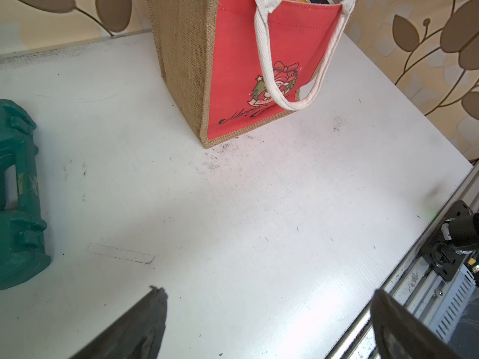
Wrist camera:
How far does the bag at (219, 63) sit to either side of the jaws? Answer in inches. Left 2.5 inches
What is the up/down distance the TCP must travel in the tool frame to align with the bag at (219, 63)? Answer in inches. Up 3.8 inches
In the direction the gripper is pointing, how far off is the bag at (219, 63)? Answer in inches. About 9.3 inches
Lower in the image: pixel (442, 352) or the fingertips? Pixel (442, 352)
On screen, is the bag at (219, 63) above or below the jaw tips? Above
